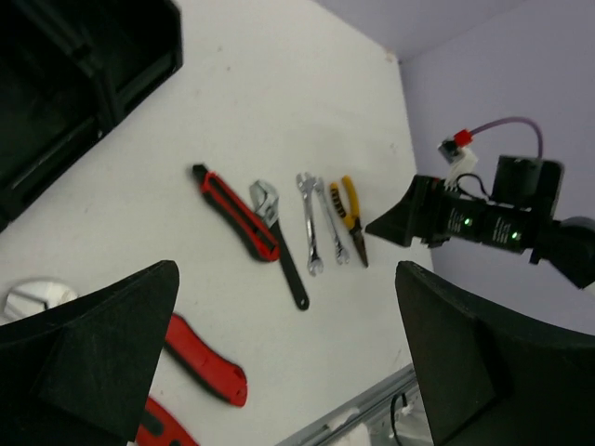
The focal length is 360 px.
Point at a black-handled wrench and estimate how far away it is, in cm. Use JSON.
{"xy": [265, 197], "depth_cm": 48.4}
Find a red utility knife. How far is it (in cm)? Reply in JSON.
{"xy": [261, 243], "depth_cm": 45.4}
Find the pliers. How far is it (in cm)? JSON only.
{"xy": [351, 222], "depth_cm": 61.1}
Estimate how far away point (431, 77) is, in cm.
88.3
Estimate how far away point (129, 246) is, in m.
0.353
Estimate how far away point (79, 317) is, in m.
0.086
